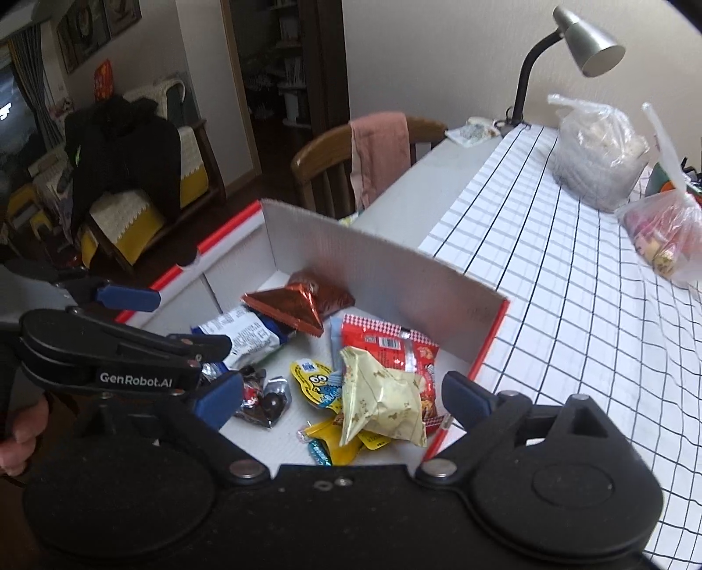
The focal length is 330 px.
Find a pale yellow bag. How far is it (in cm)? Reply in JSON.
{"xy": [382, 401], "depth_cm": 20.3}
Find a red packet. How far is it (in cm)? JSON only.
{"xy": [395, 351], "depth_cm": 28.6}
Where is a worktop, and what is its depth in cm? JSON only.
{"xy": [571, 307], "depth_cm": 35.2}
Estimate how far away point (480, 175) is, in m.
0.553
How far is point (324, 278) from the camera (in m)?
0.372
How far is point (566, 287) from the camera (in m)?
0.374
